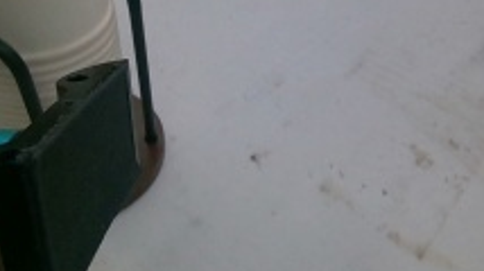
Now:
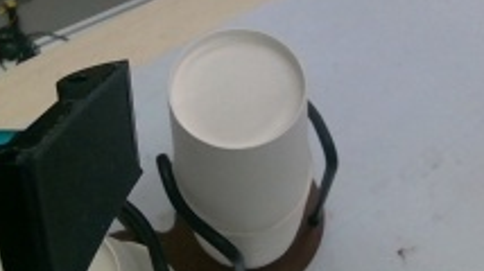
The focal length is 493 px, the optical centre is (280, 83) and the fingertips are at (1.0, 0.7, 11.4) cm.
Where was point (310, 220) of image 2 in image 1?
[147, 139]
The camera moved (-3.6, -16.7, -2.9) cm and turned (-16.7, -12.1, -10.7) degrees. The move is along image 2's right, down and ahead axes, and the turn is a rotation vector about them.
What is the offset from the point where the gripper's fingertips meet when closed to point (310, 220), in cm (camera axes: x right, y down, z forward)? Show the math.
Same point in image 1: (147, 139)
Lens distortion: small
Without the rotation = (147, 139) rotated by (16.7, 12.1, 10.7) degrees = (259, -21)
Parallax in y = -21 - 220 = -241 px
Pixels from centre = -21 - 83 = -104 px
Depth = (focal length * move down - pixels from centre * move ahead) / parallax = (493 * (-16.7) - (-104) * (-2.9)) / (-241) = (-8233.1 - 301.6) / (-241) = -8534.7 / (-241) = 35.4 cm
Right of the camera = (x - centre x) * depth / focal length = (310 - 280) * 35.4 / 493 = 2.2 cm
Down from the camera = (y - centre y) * depth / focal length = (220 - 83) * 35.4 / 493 = 9.8 cm
Offset = (right, down, depth) - fingertips = (2.2, 9.8, 35.4) - (1.0, 0.7, 11.4) = (1.2, 9.1, 24.0) cm
Between the fingers? no
